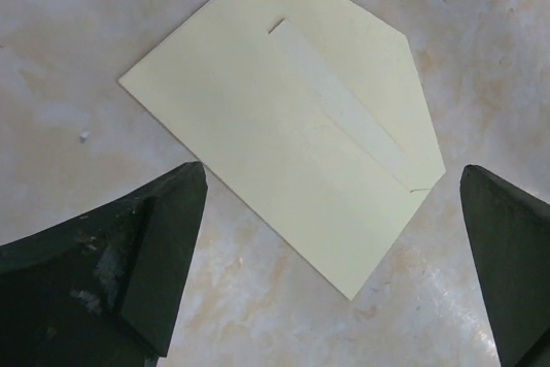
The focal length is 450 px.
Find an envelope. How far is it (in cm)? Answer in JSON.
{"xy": [278, 82], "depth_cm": 30.4}
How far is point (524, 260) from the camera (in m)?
0.099
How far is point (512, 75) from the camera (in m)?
0.412
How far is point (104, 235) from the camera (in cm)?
8.6
